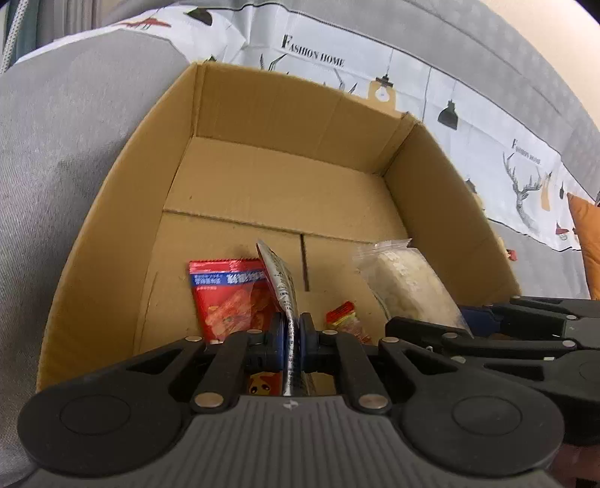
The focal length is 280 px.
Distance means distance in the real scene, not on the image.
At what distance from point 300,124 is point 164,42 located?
0.189m

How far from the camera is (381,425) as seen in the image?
50 mm

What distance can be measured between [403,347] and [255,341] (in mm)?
55

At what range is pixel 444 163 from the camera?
0.269 metres

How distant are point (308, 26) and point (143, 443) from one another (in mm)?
568

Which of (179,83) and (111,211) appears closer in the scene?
(111,211)

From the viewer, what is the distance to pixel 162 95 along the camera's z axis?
185 mm

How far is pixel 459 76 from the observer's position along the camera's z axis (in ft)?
1.487

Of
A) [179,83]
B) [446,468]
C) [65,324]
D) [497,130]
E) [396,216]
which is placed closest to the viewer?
[446,468]

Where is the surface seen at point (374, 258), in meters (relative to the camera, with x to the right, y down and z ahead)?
(0.051, 0.004, 0.174)

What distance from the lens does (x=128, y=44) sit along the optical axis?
171 mm

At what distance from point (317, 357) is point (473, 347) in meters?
0.067

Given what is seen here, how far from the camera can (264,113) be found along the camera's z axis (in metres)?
0.299

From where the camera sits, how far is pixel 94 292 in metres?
0.107

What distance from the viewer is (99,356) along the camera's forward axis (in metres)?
0.108

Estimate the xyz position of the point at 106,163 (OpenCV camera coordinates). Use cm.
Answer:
(-10.8, -5.1, 12.9)

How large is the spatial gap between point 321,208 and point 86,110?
0.810 feet

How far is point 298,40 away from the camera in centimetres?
39.6

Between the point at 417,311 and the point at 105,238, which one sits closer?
the point at 105,238

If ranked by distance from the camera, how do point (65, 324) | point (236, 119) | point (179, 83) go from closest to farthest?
point (65, 324) → point (179, 83) → point (236, 119)

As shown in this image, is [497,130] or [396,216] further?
[497,130]

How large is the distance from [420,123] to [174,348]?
35.7cm

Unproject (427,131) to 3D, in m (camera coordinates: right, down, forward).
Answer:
(0.165, -0.150, 0.298)
